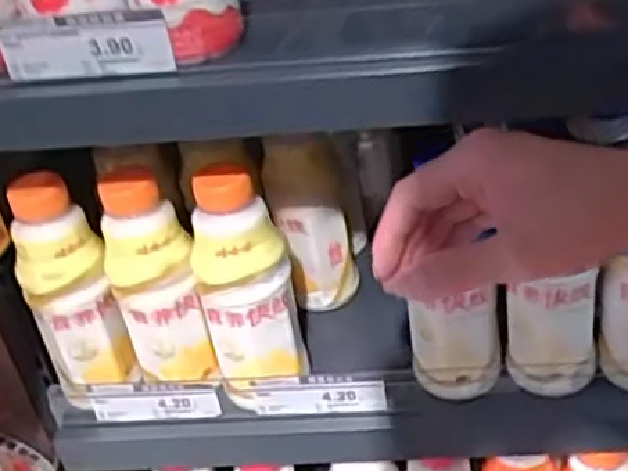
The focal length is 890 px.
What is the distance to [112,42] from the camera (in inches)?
20.08

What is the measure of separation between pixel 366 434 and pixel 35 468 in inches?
12.63

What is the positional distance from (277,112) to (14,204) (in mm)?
235

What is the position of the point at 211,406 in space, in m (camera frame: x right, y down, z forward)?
(-0.079, 0.133, 0.695)

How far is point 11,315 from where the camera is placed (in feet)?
2.568

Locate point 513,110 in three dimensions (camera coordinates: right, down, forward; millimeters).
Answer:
(115, -72, 511)

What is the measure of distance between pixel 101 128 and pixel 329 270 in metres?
0.283

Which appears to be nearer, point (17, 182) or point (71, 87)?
point (71, 87)

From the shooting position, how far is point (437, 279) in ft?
1.312

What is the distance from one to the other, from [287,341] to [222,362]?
2.04 inches

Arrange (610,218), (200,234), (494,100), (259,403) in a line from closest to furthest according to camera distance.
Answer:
(610,218) < (494,100) < (200,234) < (259,403)

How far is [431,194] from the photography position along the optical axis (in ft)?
1.361

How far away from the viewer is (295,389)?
674 millimetres

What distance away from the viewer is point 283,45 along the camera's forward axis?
0.510 meters

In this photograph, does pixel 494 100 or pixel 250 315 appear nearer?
pixel 494 100

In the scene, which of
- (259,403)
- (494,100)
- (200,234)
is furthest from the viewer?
(259,403)

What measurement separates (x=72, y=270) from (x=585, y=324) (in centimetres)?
37.2

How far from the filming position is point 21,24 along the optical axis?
0.514 meters

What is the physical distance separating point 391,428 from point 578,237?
341mm

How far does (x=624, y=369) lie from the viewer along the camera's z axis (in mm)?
644

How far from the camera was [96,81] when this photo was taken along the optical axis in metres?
0.526

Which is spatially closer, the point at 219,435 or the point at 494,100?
the point at 494,100

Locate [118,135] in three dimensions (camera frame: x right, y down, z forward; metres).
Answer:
(-0.116, -0.060, 0.536)
